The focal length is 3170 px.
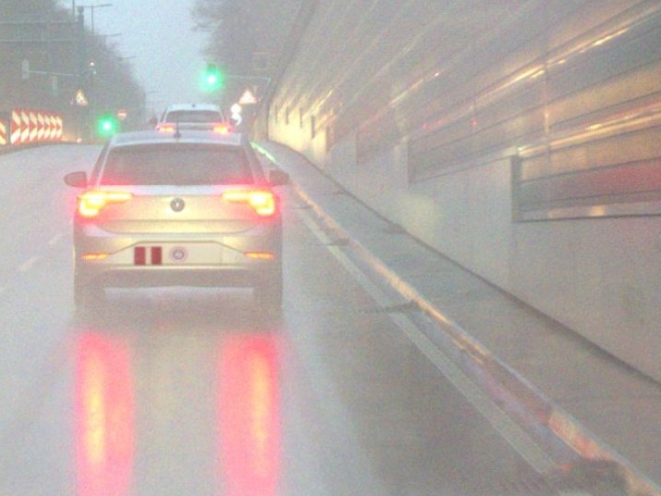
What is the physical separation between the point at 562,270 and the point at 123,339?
154 inches

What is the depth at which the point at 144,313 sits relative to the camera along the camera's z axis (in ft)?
80.7

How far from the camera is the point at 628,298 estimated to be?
1850cm

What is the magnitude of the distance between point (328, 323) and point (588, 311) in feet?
12.5

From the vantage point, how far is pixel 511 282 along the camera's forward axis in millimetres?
26633

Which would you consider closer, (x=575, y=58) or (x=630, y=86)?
(x=630, y=86)

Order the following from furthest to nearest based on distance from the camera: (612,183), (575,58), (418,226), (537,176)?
(418,226)
(537,176)
(575,58)
(612,183)

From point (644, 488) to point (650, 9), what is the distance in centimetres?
491

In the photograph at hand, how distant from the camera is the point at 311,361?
24.7 metres

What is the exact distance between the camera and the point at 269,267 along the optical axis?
24.8m

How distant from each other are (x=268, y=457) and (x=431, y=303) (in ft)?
7.13

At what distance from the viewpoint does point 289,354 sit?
81.4ft

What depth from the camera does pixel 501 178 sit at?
89.8ft

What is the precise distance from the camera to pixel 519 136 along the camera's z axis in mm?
25948

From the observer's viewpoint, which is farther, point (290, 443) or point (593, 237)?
point (290, 443)

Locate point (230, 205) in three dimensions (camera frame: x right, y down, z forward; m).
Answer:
(-0.78, -0.33, 24.76)

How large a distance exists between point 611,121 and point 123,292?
5.89m

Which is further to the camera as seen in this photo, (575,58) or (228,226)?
(228,226)

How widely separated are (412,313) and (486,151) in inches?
193

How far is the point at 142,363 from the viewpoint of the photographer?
24.8 m

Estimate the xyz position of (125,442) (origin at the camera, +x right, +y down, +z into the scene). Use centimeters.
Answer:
(-160, 151, 2466)

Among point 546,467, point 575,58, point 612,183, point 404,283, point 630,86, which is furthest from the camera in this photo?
point 404,283

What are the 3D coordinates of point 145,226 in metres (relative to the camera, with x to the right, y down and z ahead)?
(-1.44, -0.17, 24.70)
